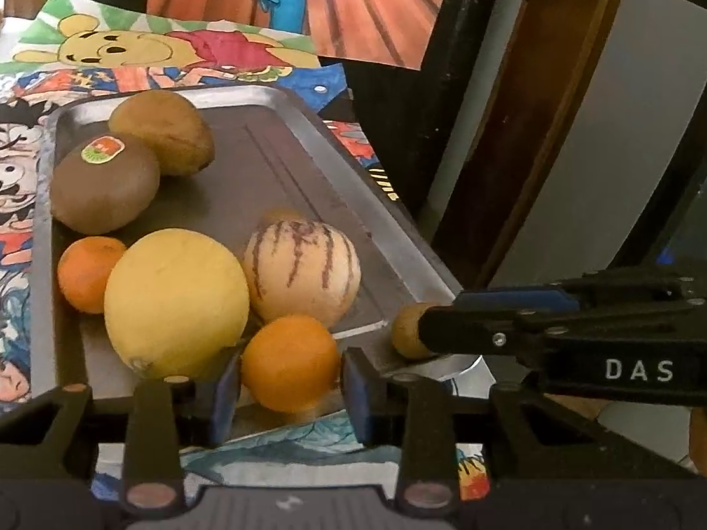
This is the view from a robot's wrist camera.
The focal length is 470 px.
range to the orange fruit at (291, 360): 14.0 cm
est. distance the orange fruit at (291, 360) to the tray at (277, 157): 20.9 cm
the orange fruit at (291, 360) width: 3.2 cm
